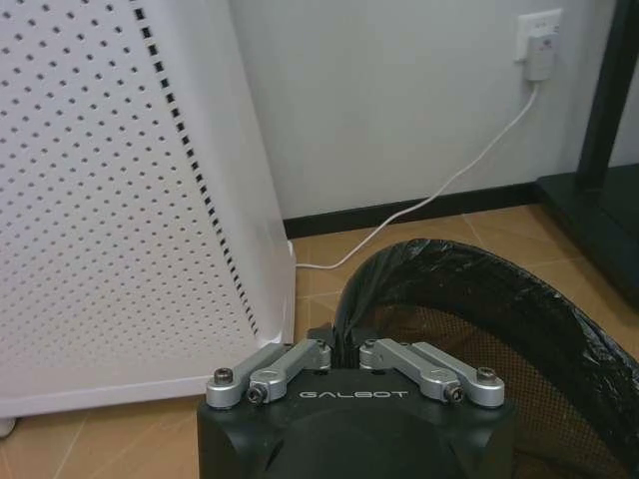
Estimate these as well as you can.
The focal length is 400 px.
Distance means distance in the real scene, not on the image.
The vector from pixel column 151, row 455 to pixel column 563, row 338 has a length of 600 millimetres.
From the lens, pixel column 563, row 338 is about 295 millimetres away.
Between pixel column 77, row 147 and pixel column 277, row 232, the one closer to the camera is pixel column 77, row 147.
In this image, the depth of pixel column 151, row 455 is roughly 603 millimetres.
